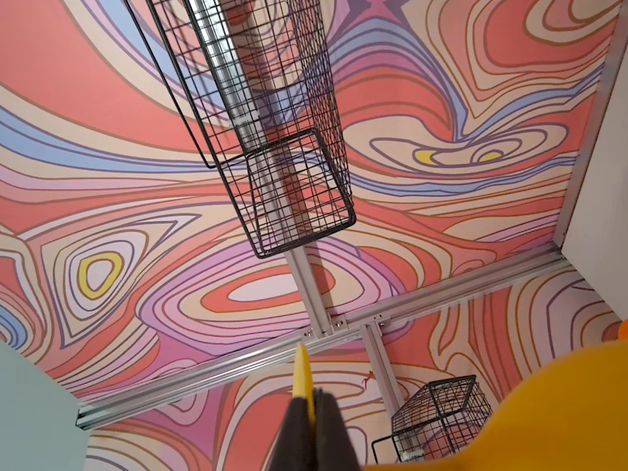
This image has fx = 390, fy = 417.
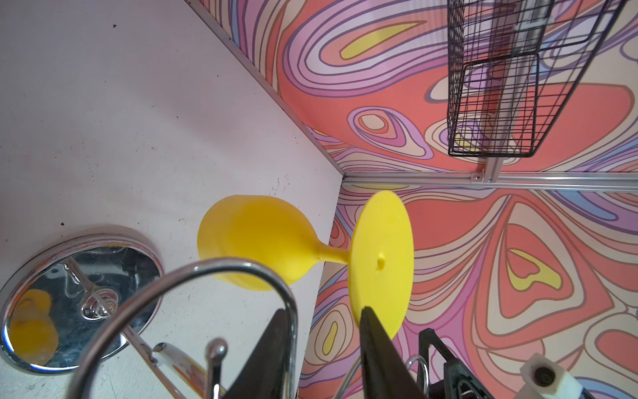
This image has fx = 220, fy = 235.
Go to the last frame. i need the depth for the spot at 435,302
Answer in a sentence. The depth is 60.6 centimetres.
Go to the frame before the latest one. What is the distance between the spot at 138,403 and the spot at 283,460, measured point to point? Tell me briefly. About 80.3 centimetres, straight-line.
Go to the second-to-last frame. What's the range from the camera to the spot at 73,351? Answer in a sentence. I'd say 67.4 centimetres.
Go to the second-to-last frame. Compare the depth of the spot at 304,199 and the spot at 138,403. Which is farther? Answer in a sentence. The spot at 138,403 is more distant.
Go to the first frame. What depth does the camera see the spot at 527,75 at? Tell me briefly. Roughly 49.1 centimetres from the viewpoint.
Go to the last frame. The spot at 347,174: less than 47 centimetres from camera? no
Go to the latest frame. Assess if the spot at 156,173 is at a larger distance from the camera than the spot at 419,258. no
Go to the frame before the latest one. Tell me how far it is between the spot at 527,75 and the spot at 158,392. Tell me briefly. About 79.8 centimetres, straight-line.
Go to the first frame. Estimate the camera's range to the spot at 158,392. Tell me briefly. 76.6 centimetres or so.
